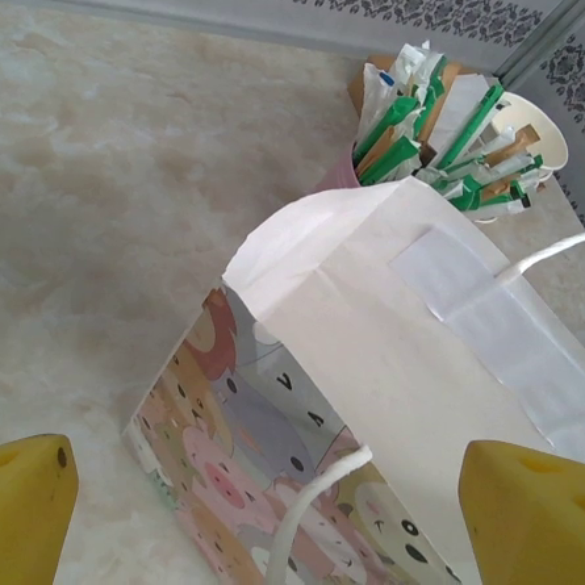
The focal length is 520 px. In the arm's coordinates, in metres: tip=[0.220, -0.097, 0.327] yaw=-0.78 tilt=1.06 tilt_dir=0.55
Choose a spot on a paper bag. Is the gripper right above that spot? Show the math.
Paper bag: at (379, 350)
Going straight down, the gripper lands at: (78, 555)
Offset right in the picture: about 0.130 m
Offset up in the picture: about 0.102 m
Picture right, in the arm's axes = (cos(yaw), sin(yaw)) = (cos(-0.78), sin(-0.78)) = (0.711, -0.703)
Picture up, in the arm's axes = (-sin(yaw), cos(yaw)) = (0.703, 0.711)
Move = offset right * picture right + offset up * picture up = 0.130 * (0.711, -0.703) + 0.102 * (0.703, 0.711) = (0.164, -0.019) m
New position = tip + move = (0.220, -0.097) + (0.164, -0.019) = (0.384, -0.116) m
Length of the move = sqrt(0.164^2 + (-0.019)^2) = 0.165 m
Lined up (within 0.02 m)? 0.165 >= 0.02, so no
